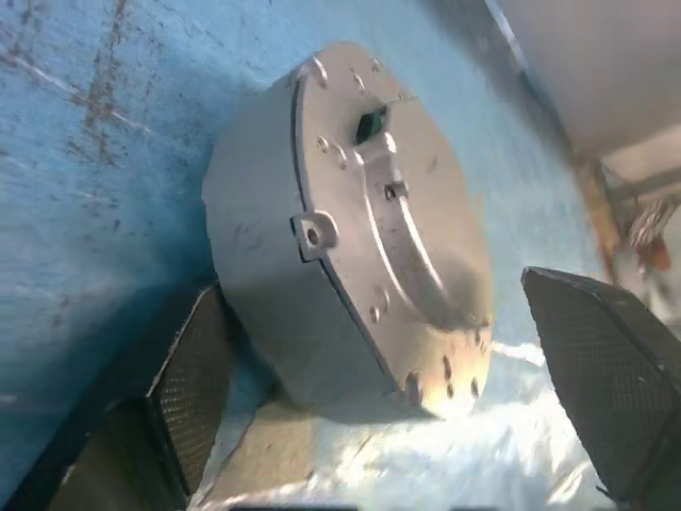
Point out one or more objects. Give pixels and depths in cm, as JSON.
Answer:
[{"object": "lid", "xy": [388, 213], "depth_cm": 8.6}]

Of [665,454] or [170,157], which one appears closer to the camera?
[665,454]

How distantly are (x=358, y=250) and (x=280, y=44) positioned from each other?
98 millimetres

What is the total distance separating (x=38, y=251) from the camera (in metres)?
0.071

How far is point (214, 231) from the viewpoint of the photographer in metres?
0.085

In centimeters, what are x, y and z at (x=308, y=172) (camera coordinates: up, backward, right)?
(1.5, -7.3, -0.6)

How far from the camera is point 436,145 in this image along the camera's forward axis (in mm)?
117

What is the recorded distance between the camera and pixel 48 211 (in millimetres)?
74

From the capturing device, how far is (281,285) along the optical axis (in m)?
0.076

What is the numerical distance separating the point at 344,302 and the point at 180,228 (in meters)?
0.045

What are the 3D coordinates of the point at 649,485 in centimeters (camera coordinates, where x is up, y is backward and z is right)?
(-3.5, -6.3, 4.7)

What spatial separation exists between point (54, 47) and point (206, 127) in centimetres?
3.4

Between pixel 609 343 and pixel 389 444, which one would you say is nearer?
pixel 609 343

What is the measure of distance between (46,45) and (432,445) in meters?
0.157

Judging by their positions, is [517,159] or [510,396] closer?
[510,396]

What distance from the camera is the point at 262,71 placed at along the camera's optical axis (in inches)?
5.10

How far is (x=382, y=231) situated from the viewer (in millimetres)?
86

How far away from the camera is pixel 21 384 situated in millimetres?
65
